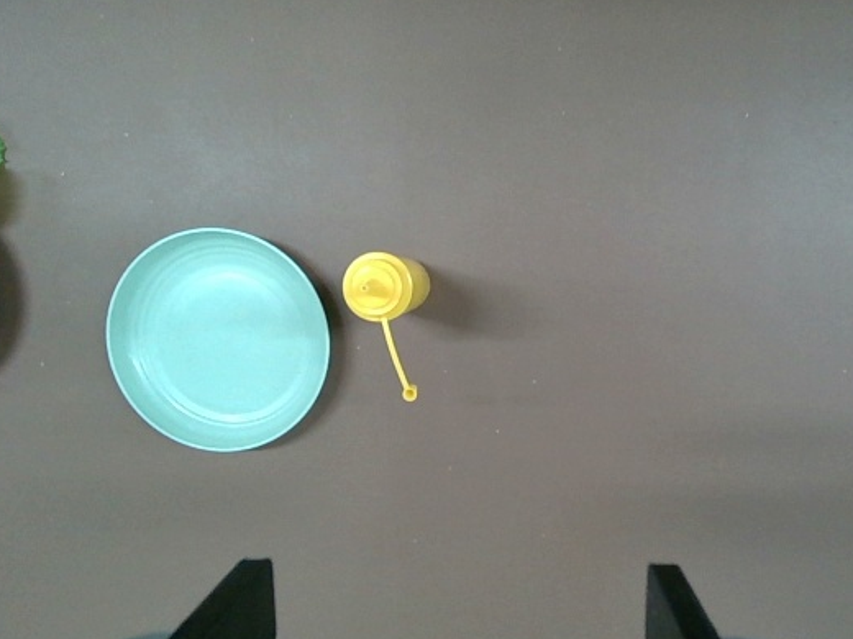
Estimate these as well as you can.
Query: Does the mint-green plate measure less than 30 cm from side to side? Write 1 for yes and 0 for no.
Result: 1
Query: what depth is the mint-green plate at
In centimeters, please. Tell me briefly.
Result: It's about 57.3 cm away.
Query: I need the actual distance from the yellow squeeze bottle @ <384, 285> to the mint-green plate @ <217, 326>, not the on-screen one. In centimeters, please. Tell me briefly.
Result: They're about 23.7 cm apart.
